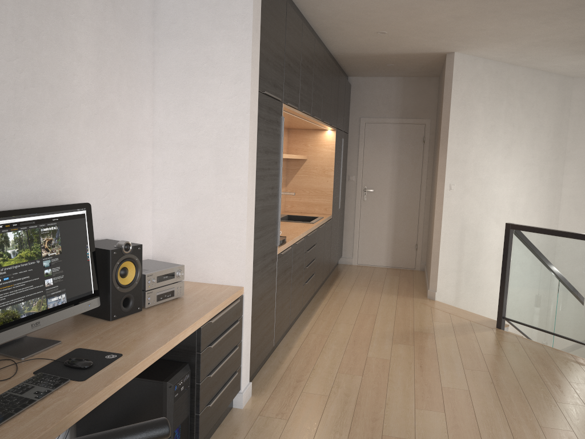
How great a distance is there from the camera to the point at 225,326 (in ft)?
8.93

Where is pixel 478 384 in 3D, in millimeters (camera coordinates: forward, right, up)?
(3526, 1294, -1151)

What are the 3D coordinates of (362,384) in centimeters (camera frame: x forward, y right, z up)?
(346, 48, -113)

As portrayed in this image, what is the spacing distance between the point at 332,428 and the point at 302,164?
385 centimetres

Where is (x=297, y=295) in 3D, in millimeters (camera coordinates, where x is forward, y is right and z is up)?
(4496, 43, -677)

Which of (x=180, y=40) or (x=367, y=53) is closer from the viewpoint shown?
(x=180, y=40)

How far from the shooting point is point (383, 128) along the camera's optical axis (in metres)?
7.16

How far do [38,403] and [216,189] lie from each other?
64.7 inches

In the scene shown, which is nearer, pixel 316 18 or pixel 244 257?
pixel 244 257

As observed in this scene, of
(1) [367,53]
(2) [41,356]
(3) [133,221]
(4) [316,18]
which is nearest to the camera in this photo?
(2) [41,356]

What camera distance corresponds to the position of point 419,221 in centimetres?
718

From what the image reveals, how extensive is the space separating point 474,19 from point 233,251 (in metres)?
2.84

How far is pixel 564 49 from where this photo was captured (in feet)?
16.6

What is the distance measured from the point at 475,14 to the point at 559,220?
3.84 metres

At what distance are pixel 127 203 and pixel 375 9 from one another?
250 centimetres

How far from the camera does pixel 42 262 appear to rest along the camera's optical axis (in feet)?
6.40

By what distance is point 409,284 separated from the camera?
6.36 m

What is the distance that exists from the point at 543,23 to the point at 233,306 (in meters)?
3.46

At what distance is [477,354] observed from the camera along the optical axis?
13.4 feet

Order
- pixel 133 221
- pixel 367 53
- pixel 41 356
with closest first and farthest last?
pixel 41 356 → pixel 133 221 → pixel 367 53

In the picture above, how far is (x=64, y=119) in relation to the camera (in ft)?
7.35

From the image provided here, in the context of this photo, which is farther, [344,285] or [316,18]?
[344,285]

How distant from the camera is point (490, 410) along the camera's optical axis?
3.16 meters
